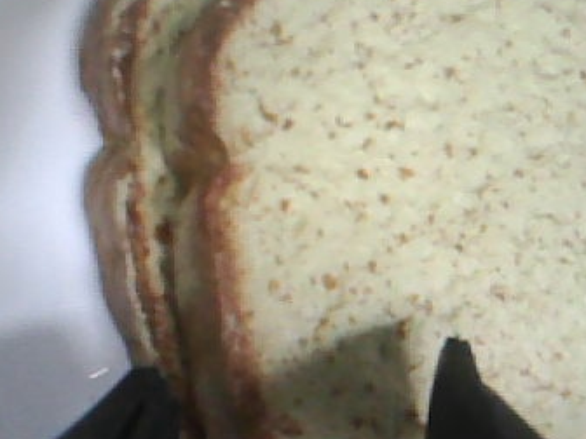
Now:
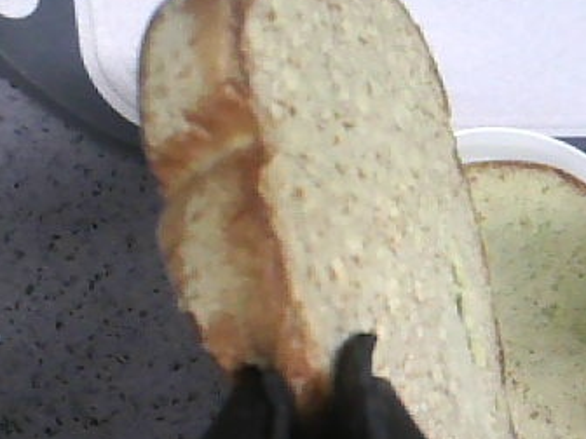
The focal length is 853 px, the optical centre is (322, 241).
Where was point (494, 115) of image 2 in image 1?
out of view
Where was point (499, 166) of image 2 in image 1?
out of view
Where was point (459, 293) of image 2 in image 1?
moved
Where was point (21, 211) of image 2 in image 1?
out of view
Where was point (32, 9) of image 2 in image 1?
out of view
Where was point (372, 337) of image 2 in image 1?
moved
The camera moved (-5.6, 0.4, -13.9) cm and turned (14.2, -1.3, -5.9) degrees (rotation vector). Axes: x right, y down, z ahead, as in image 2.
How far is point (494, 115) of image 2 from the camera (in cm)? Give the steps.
Match in image 1: out of view, so can't triangulate
Depth by eye ≈ 33.6 cm
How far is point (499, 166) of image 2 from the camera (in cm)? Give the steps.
Match in image 1: out of view, so can't triangulate
Depth by eye ≈ 30.9 cm
